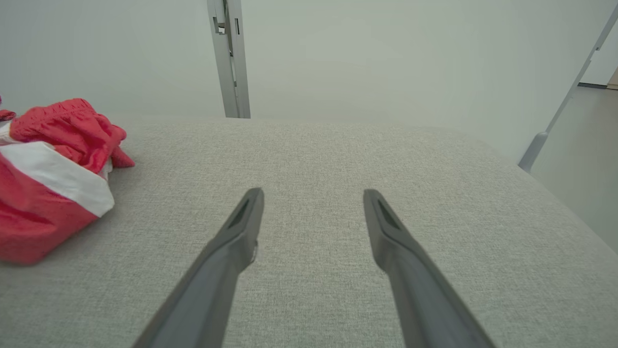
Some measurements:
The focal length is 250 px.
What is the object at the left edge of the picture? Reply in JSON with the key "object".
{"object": "a crumpled piece of fabric"}

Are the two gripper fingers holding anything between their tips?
No, there is nothing between the gripper's fingertips.

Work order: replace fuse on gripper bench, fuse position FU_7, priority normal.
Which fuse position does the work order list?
The work order lists fuse position FU_7.

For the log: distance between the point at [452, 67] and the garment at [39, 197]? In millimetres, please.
833

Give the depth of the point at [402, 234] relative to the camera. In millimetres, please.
81

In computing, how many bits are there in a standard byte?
A standard byte has eight bits.

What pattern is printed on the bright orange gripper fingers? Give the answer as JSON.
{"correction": "The gripper fingers are grey, not bright orange", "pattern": "none visible"}

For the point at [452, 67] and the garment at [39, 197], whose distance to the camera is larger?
point at [452, 67]

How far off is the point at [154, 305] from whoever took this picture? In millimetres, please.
173

